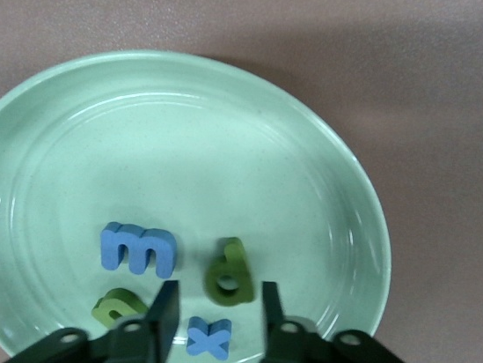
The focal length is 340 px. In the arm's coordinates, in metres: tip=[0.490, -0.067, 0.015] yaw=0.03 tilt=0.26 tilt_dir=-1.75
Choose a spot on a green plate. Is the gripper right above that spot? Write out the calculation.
Green plate: at (179, 144)
Spot straight below the gripper: (219, 306)
Gap right in the image ≈ -0.016 m
Gap up in the image ≈ 0.080 m
Image right, in the arm's axes = (cos(yaw), sin(yaw)) = (cos(0.03), sin(0.03)) = (1.000, 0.030)
Image up, in the arm's axes = (-sin(yaw), cos(yaw)) = (-0.030, 1.000)
Move = gap right * image right + gap up * image up = -0.016 * (1.000, 0.030) + 0.080 * (-0.030, 1.000) = (-0.018, 0.080) m
New position = tip + move = (0.490, -0.067) + (-0.018, 0.080) = (0.472, 0.013) m
Distance to move = sqrt((-0.018)^2 + 0.080^2) = 0.082 m
Lined up (within 0.02 m)? 0.082 >= 0.02, so no
